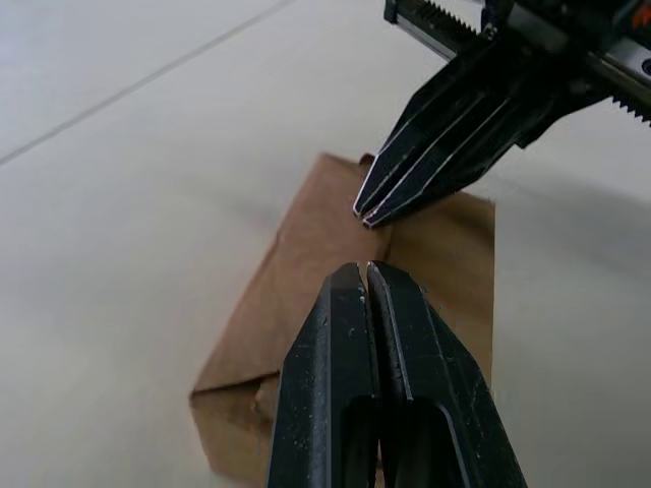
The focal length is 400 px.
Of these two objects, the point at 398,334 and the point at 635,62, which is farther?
the point at 635,62

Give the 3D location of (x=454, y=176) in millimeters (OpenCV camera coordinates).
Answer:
(37, -19, 115)

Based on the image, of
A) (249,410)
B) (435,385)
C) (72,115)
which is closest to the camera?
(435,385)

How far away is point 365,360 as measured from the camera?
0.200 feet

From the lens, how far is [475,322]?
11.5 centimetres

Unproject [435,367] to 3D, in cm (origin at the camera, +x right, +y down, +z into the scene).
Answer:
(1.7, 1.9, 6.1)

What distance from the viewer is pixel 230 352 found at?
0.321 feet

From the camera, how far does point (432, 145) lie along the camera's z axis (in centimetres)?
11.7

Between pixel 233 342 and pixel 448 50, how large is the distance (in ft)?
0.438

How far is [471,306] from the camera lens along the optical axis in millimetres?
118

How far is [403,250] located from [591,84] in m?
0.075

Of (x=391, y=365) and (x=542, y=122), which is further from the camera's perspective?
(x=542, y=122)

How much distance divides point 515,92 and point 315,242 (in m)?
0.076

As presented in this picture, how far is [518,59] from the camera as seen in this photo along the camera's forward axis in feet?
0.407

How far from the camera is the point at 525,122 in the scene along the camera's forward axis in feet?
0.389

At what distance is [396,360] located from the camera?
6.2 centimetres

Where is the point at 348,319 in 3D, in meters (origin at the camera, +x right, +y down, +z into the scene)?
(0.004, 0.013, 0.068)

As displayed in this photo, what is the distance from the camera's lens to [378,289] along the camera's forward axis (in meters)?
0.079

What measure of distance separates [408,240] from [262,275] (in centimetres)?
4.7

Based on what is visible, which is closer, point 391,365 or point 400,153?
point 391,365

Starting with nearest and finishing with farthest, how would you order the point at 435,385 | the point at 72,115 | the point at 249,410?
1. the point at 435,385
2. the point at 249,410
3. the point at 72,115

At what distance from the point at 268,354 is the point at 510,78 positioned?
0.355 feet

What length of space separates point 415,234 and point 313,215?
0.108 feet
